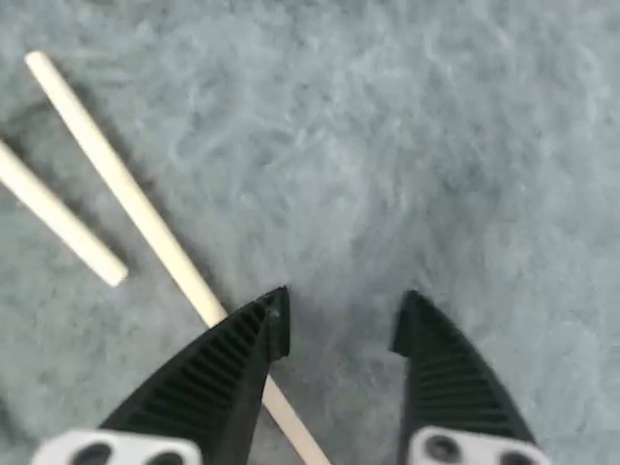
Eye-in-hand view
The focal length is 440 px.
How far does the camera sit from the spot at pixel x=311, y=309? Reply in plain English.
The spot at pixel x=311, y=309 has a depth from the camera of 5.3 inches.
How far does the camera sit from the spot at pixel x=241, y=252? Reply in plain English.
The spot at pixel x=241, y=252 has a depth from the camera of 5.0 inches.
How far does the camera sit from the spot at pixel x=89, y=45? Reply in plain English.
The spot at pixel x=89, y=45 has a depth from the camera of 4.3 inches.
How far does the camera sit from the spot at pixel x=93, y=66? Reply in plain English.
The spot at pixel x=93, y=66 has a depth from the camera of 4.4 inches.
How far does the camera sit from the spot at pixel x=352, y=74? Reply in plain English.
The spot at pixel x=352, y=74 has a depth from the camera of 5.2 inches.
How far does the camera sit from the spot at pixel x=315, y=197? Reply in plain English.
The spot at pixel x=315, y=197 has a depth from the camera of 5.2 inches.
